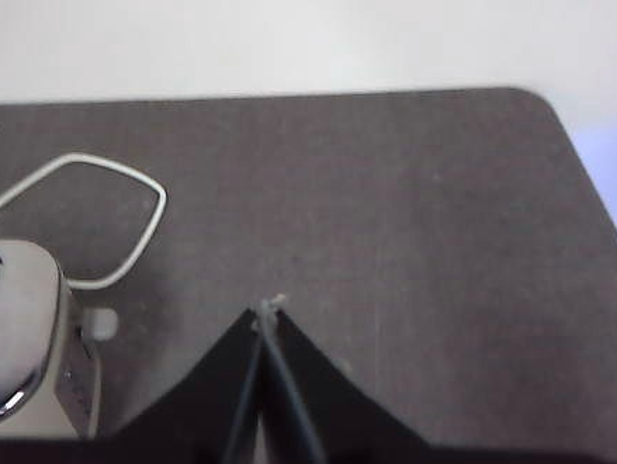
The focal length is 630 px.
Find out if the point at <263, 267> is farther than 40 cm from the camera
Yes.
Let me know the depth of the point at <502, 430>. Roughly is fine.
I'd estimate 60 cm.
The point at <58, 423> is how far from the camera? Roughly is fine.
Roughly 46 cm from the viewpoint.
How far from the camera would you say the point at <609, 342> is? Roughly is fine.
About 66 cm.
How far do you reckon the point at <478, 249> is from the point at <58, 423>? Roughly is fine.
They're about 47 cm apart.
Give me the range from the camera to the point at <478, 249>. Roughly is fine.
Maybe 73 cm.
